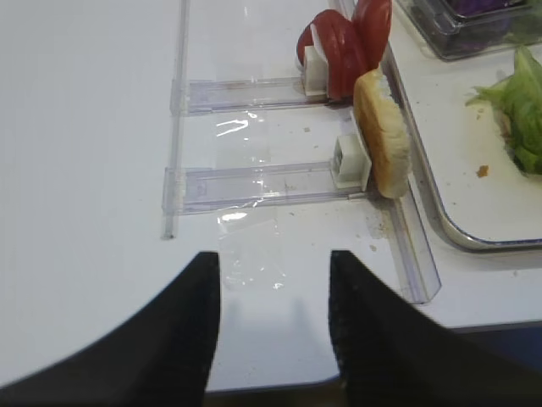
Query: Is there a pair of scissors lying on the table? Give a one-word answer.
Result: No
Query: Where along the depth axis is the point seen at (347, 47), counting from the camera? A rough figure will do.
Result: 36 cm
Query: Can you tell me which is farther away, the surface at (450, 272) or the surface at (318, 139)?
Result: the surface at (318, 139)
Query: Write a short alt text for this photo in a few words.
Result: Gripper above a clear rack with sandwich ingredients
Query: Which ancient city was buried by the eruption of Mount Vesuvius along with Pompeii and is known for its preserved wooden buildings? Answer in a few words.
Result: Herculaneum
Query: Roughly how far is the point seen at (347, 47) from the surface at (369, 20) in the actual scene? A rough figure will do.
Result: 3 cm
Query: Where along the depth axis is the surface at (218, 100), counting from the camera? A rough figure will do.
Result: 42 cm
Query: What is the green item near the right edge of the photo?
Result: It looks like a piece of leafy lettuce.
